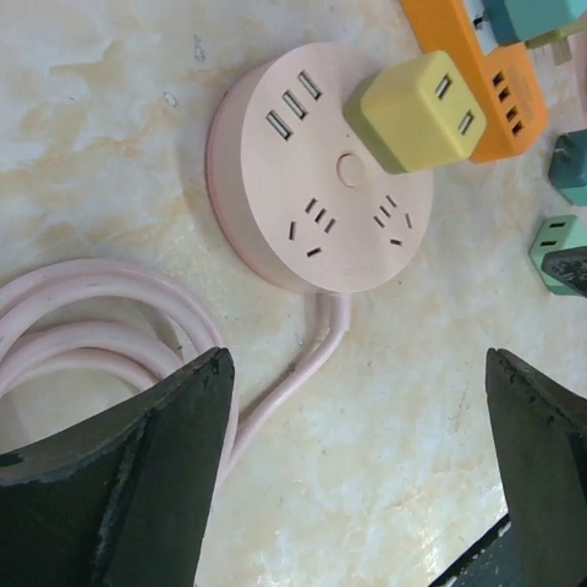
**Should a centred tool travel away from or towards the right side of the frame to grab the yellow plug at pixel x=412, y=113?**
towards

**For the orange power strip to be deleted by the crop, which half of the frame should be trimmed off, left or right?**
right

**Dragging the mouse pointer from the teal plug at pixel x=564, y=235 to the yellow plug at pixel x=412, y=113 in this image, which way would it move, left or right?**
left

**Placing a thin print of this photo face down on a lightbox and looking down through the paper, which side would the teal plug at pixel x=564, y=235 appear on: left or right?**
left

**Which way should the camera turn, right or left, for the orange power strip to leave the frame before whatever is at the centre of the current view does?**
left

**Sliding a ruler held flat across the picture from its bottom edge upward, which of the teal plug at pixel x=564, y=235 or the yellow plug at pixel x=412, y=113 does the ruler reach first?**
the teal plug

